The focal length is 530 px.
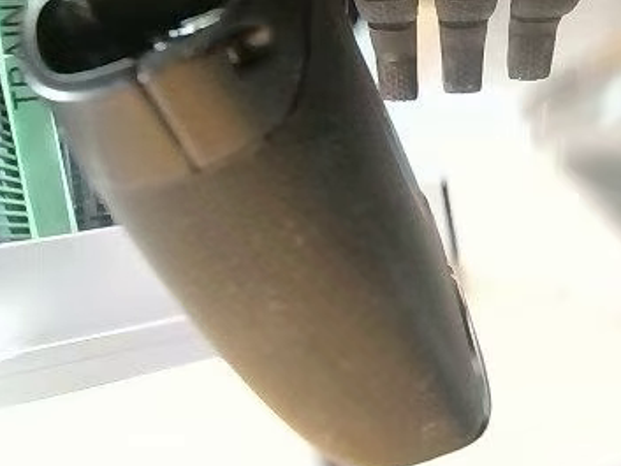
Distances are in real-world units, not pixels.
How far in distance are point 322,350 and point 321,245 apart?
0.019 m

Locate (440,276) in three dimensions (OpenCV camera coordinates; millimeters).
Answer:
(21, 7, 84)

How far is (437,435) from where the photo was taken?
0.094m

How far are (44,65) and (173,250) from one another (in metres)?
0.024

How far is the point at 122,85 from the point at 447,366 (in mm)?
65

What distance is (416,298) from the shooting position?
0.079 metres

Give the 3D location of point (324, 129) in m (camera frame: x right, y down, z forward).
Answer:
(0.002, -0.012, 0.061)

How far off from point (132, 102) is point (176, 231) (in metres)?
0.017

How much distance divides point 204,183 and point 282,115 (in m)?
0.011

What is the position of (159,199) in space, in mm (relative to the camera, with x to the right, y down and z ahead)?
(-17, -4, 64)

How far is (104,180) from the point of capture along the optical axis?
0.066 meters

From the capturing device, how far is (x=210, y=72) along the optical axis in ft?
0.175

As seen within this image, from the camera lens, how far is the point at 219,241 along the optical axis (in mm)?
66

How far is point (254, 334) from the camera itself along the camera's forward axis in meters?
0.077

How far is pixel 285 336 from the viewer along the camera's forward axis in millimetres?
77

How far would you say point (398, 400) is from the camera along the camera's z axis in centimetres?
8.7

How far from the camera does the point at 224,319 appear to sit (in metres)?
0.076
